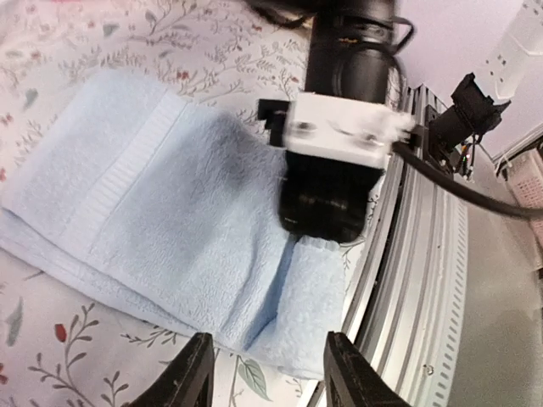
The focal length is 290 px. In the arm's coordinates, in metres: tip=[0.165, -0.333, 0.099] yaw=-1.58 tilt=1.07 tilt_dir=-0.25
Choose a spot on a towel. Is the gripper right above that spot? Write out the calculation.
Towel: pixel (142, 203)
Where the gripper would land: (219, 351)
Offset right in the picture ≈ -0.060 m
Offset up in the picture ≈ 0.086 m
Picture right, in the arm's axes = (cos(yaw), sin(yaw)) = (cos(-1.58), sin(-1.58)) = (-0.009, -1.000)
Picture up, in the arm's axes = (-sin(yaw), cos(yaw)) = (1.000, -0.009)
Move = offset right × picture right + offset up × picture up = -0.060 × (-0.009, -1.000) + 0.086 × (1.000, -0.009) = (0.087, 0.059) m
New position = tip + move = (0.165, -0.333) + (0.087, 0.059) = (0.252, -0.274) m
Length of the move = √(0.087² + 0.059²) = 0.105 m
Lined up (within 0.02 m)? 0.105 ≥ 0.02, so no
